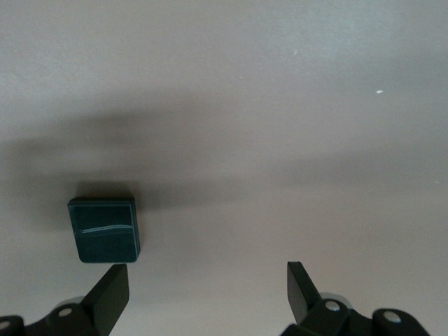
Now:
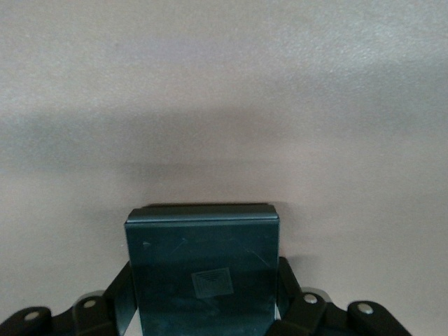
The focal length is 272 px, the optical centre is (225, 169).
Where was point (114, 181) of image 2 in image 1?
[61, 185]
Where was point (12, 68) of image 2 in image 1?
[12, 138]
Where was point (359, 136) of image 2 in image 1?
[164, 167]
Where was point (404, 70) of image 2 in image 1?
[178, 141]
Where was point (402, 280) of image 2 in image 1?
[195, 228]
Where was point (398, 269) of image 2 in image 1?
[192, 223]
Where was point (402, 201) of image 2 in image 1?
[188, 194]
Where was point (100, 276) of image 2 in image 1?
[57, 227]
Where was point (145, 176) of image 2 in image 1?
[74, 182]
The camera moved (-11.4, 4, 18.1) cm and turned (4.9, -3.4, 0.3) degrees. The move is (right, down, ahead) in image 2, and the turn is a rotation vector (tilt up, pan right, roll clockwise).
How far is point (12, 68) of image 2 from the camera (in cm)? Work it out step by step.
Same point in image 1: (12, 138)
Lens distortion: small
With the camera's turn undone = (12, 138) rotated by (-4.9, 3.4, -0.3) degrees = (38, 163)
Parallax in y = 163 − 68 = 95 px
Pixels from centre = 163 − 169 = -6 px
Depth = (focal length × move down − pixels from centre × move ahead) ÷ parallax = (272 × 4 − (-6) × 18.1) ÷ 95 = (1088 − (-108.6)) ÷ 95 = 1196.6 ÷ 95 = 12.6 cm
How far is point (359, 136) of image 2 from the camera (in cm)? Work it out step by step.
Same point in image 1: (164, 167)
Lens distortion: small
With the camera's turn undone = (164, 167) rotated by (-4.9, 3.4, -0.3) degrees = (181, 190)
Parallax in x = 181 − 359 = -178 px
Pixels from centre = 181 − 225 = -44 px
Depth = (focal length × move right − pixels from centre × move ahead) ÷ parallax = (272 × (-11.4) − (-44) × 18.1) ÷ (-178) = (-3100.8 − (-796.4)) ÷ (-178) = -2304.4 ÷ (-178) = 12.9 cm
